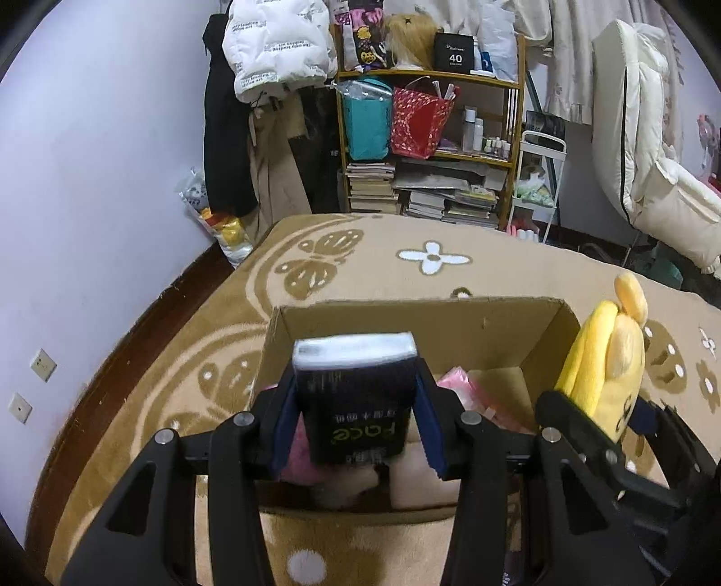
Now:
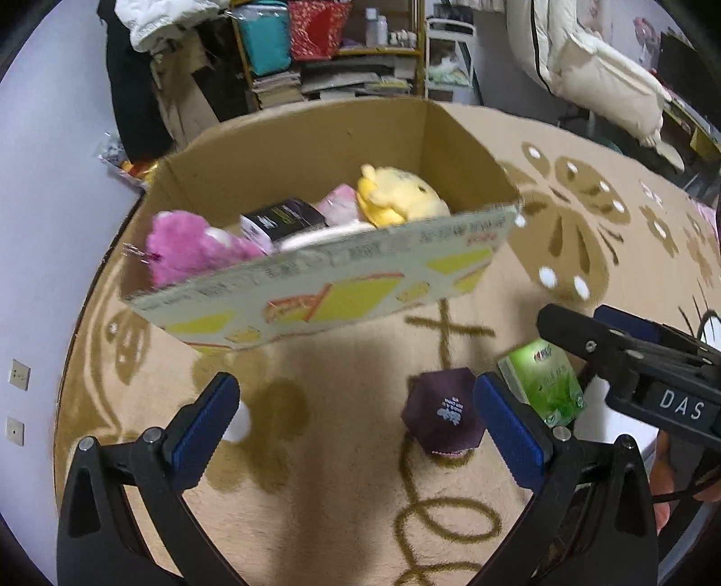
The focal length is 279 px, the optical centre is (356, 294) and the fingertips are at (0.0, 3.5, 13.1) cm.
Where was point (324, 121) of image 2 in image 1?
[464, 312]
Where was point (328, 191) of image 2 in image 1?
[443, 371]
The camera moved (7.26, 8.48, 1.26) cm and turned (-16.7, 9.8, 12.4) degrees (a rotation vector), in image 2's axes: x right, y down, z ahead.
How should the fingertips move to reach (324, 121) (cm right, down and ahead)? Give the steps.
Same point in image 1: (464, 312)
Lens distortion: too large to triangulate
Depth by eye ≈ 19.9 cm
Right of the camera ≈ -2.7 cm
Down from the camera ≈ -14.5 cm
From the fingertips = (right, down, depth) − fingertips = (-2.7, -14.5, 19.9) − (0.0, 3.5, 13.1) = (-2.7, -18.0, 6.8) cm
Is that point where the fingertips would close? no
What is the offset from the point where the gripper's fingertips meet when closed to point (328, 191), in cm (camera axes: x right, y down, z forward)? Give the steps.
Same point in image 1: (443, 371)
Lens distortion: too large to triangulate
Depth by eye ≈ 26.6 cm
Right of the camera ≈ -2.8 cm
Down from the camera ≈ -10.3 cm
From the fingertips = (right, down, depth) − fingertips = (-2.8, -10.3, 26.6) − (0.0, 3.5, 13.1) = (-2.8, -13.8, 13.5) cm
Is that point where the fingertips would close? no
